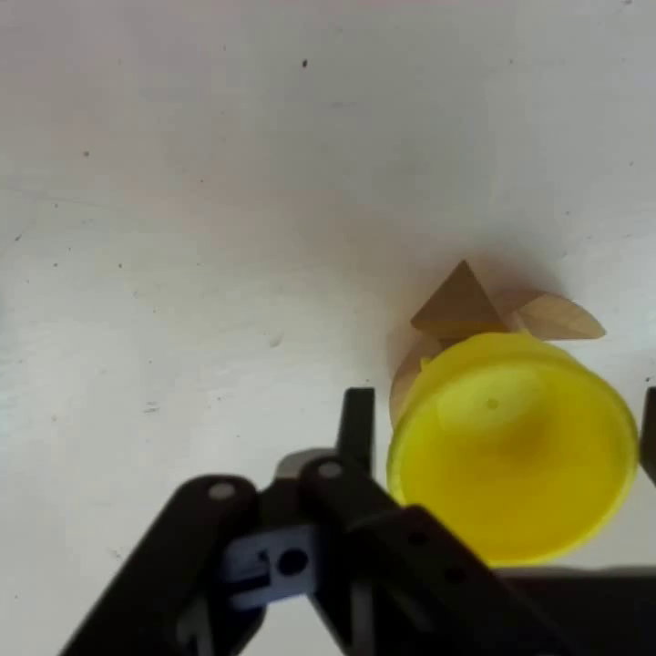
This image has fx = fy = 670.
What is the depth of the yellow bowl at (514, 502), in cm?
16.3
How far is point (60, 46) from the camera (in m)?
0.192
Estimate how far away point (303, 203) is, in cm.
21.1
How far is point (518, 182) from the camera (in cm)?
21.1
